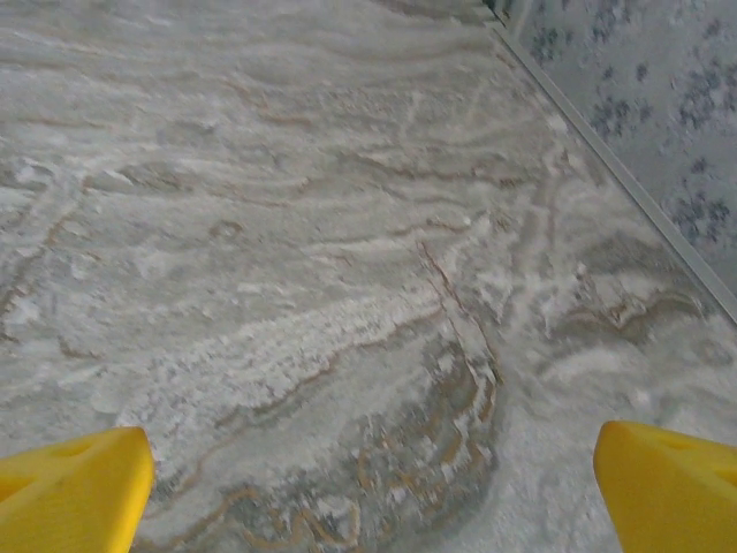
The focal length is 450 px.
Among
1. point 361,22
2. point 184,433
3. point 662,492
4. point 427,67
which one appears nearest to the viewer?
point 662,492

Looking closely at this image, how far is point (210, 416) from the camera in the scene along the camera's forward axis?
16.6 centimetres

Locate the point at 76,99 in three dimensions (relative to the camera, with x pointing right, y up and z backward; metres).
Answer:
(-0.170, 0.103, -0.258)

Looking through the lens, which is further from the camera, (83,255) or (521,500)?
(83,255)

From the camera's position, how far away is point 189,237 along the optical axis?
0.694 ft

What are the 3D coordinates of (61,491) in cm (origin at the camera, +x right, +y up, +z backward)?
(-4.7, -3.3, -6.9)

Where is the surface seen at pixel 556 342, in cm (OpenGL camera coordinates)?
(8.5, -3.0, -20.5)

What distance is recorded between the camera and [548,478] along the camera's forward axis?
0.17 meters

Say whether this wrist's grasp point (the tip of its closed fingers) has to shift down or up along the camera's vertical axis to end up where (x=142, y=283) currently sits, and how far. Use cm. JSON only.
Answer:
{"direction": "up", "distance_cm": 3.2}

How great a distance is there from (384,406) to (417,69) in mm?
252

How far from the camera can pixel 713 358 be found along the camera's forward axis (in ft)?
0.69

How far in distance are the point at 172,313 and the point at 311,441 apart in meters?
0.08

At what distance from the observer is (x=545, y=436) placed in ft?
0.59

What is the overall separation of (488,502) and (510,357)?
61 millimetres

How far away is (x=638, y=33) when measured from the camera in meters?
0.35

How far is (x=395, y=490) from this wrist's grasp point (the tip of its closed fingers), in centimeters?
7.8

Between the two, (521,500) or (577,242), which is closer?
(521,500)

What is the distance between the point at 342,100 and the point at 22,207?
186 millimetres

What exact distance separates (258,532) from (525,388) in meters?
0.12

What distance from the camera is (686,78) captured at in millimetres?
320

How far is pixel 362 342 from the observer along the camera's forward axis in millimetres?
192

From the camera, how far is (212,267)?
0.20 m

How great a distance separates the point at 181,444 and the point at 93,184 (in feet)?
0.47

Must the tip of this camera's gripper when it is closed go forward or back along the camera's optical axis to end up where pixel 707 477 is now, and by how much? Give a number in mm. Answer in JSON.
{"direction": "back", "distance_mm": 26}

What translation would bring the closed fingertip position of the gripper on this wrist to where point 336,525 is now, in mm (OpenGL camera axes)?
(-12, -48, -57)

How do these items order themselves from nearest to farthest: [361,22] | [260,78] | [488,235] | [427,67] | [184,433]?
[184,433] → [488,235] → [260,78] → [427,67] → [361,22]
